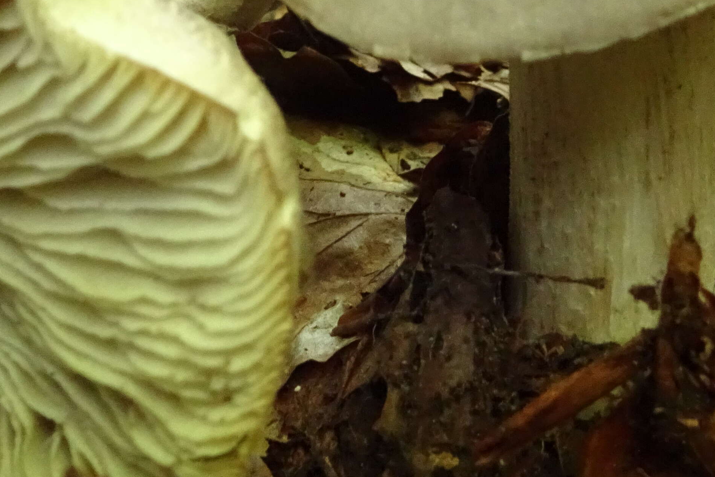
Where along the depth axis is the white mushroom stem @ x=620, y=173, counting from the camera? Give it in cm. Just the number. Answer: 17.3
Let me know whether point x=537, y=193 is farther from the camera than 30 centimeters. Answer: No.
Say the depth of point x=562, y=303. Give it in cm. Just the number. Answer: 17.7
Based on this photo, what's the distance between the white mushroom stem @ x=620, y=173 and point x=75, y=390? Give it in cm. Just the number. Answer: 6.7
